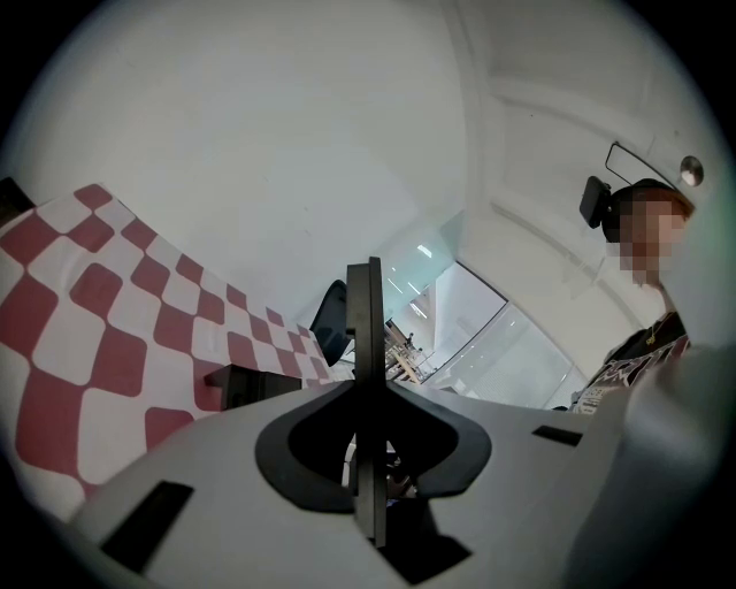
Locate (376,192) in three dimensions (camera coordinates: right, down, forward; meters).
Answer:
(0.052, -0.686, 1.059)

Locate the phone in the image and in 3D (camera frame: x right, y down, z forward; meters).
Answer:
(248, 387), at (-0.150, 0.115, 0.178)

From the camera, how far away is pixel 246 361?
0.293m

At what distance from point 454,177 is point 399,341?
3404 millimetres

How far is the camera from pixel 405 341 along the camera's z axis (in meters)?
3.902

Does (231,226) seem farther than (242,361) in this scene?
Yes

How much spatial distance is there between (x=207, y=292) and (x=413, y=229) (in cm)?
149.1

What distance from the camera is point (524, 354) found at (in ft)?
4.978

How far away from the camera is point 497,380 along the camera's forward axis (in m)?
1.540

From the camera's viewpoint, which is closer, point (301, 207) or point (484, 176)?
point (301, 207)

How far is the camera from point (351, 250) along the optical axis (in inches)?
49.86

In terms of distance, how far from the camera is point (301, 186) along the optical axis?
0.809 metres

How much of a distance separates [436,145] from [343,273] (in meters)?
1.225

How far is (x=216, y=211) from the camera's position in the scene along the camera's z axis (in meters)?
0.639

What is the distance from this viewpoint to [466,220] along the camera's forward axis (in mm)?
1780

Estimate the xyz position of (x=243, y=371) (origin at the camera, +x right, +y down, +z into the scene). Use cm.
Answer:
(-15.5, 9.4, 17.8)

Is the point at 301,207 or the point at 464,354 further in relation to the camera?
the point at 464,354

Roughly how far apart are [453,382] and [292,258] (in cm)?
197.0
